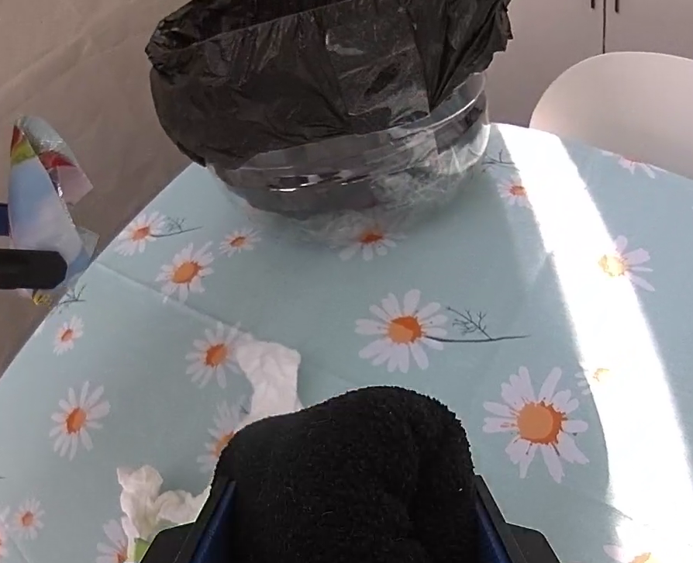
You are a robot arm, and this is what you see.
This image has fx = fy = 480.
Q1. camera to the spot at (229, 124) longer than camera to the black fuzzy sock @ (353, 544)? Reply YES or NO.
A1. YES.

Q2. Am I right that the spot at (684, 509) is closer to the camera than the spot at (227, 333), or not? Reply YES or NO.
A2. YES.

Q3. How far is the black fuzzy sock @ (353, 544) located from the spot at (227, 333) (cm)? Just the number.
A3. 27.3

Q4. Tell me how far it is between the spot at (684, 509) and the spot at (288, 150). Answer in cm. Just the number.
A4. 30.2

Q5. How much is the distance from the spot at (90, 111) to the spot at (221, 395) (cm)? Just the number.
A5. 52.3

